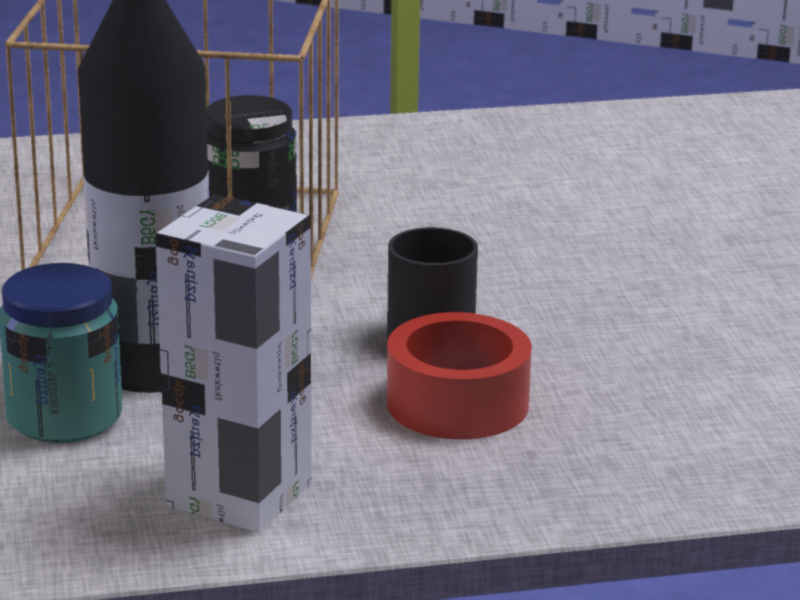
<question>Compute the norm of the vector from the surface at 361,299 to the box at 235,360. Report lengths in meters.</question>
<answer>0.37</answer>
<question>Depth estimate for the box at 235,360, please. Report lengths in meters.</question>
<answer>1.37</answer>
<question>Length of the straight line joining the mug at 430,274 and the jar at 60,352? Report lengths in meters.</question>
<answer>0.29</answer>
